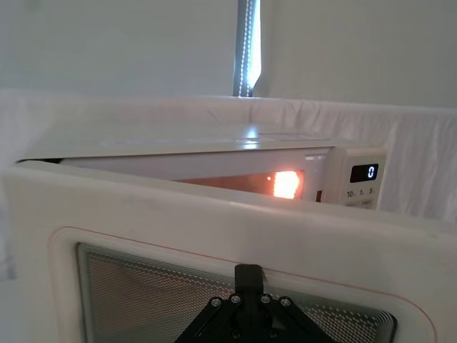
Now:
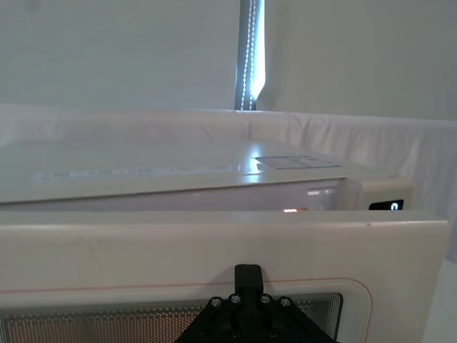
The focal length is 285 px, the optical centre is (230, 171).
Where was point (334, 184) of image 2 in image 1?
[325, 151]
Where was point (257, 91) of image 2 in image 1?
[253, 80]
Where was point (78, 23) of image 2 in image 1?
[90, 17]
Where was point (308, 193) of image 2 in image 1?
[304, 158]
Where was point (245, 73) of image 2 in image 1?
[242, 64]
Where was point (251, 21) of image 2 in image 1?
[248, 15]
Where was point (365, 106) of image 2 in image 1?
[350, 94]
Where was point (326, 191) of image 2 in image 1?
[319, 157]
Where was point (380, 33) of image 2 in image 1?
[364, 27]
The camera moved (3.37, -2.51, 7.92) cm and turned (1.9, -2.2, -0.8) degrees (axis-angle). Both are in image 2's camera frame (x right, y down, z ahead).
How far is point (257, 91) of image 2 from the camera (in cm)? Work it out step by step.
Match in image 1: (253, 80)
Lens distortion: small
Corrected for the turn = (253, 80) rotated by (-1.9, 2.2, 0.8) degrees = (265, 90)
Shift in x = 265 − 257 = 8 px, too small to triangulate
Depth ≈ 81.3 cm
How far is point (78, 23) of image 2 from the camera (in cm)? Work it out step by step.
Match in image 1: (90, 17)
Lens distortion: small
Corrected for the turn = (90, 17) rotated by (-1.9, 2.2, 0.8) degrees = (108, 30)
Shift in x = 108 − 78 = 30 px
Pixels from centre = 108 − 230 = -122 px
Depth = (focal length × move right − pixels from centre × move ahead) / shift = (285 × 3.37 − (-122) × 7.92) / 30 = (960.45 − (-966.24)) / 30 = 1926.69 / 30 = 64.2 cm
